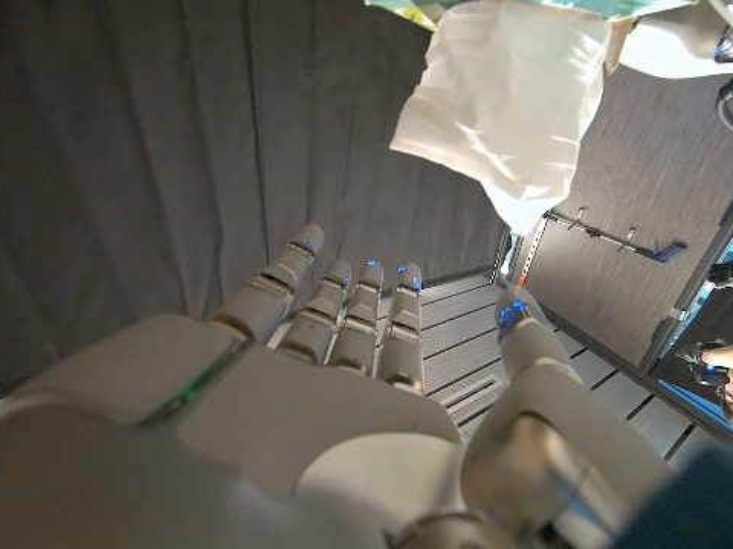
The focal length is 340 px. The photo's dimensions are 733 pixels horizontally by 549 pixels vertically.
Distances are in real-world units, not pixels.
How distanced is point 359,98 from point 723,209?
5.916 ft

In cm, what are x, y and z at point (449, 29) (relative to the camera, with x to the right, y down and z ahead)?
(3.9, -10.3, 15.7)

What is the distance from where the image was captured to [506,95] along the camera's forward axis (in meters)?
0.151

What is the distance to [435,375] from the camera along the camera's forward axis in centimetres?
173.1

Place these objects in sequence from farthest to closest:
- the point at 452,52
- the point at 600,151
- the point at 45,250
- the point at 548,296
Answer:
the point at 548,296 > the point at 600,151 > the point at 45,250 > the point at 452,52

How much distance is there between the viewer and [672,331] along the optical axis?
5.425 ft

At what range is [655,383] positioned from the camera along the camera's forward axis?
1.719 metres

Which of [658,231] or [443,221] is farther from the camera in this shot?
[658,231]

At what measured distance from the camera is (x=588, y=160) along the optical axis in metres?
1.901

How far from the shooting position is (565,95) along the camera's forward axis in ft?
0.511

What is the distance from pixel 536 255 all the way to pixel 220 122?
2260mm

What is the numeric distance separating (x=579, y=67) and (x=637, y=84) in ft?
6.941

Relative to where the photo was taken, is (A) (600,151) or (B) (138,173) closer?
(B) (138,173)

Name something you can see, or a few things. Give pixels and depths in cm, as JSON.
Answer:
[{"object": "white tissue", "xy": [510, 99], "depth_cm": 15.1}]

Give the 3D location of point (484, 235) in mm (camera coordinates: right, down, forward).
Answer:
(385, -114, 1069)

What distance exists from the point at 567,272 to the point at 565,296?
0.521ft

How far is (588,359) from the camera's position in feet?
6.323

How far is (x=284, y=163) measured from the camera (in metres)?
0.687
